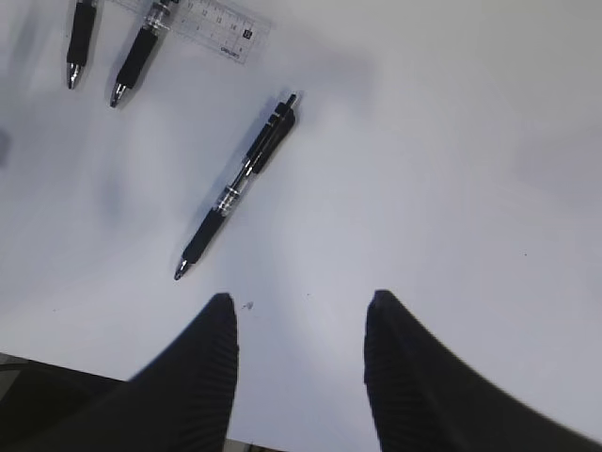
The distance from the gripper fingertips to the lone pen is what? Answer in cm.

19.5 centimeters

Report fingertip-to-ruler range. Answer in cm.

24.1 centimeters

